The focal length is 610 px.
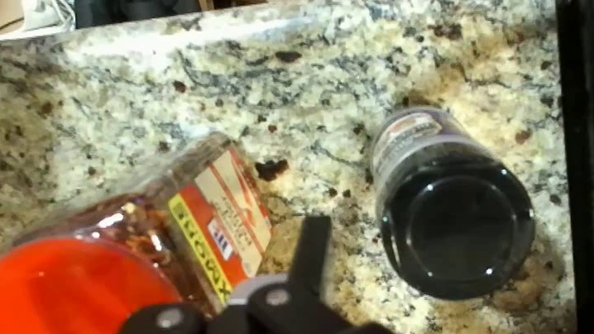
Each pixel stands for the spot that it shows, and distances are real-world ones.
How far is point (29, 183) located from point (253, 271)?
128 millimetres

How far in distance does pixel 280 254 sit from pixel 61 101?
11.6 cm

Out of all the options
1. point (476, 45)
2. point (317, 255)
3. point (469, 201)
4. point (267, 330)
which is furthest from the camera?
point (476, 45)

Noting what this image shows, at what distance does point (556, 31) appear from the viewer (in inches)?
10.05

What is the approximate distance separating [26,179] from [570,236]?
250 millimetres

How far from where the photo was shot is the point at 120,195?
0.595ft

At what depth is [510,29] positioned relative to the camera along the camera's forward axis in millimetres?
256

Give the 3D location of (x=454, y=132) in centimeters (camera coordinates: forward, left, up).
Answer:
(19.3, -5.1, 1.1)

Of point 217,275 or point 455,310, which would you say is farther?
point 455,310

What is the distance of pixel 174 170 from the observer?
0.668 ft

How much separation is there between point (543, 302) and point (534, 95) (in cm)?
10.2

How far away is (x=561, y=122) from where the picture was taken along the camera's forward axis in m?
0.263

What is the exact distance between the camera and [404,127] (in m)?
0.224

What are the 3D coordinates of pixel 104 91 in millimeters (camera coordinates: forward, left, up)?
(280, 82, 33)

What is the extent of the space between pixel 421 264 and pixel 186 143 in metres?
0.147

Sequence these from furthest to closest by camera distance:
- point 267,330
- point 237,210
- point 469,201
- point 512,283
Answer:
point 512,283, point 237,210, point 469,201, point 267,330

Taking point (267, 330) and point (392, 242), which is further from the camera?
point (392, 242)

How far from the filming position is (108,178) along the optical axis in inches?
11.29

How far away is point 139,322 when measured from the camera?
0.361ft

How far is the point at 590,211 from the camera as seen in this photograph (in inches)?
10.32

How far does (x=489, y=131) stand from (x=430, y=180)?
0.118 meters

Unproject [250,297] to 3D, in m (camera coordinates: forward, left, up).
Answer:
(0.117, 0.009, -0.025)

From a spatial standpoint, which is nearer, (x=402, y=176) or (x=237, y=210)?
(x=402, y=176)
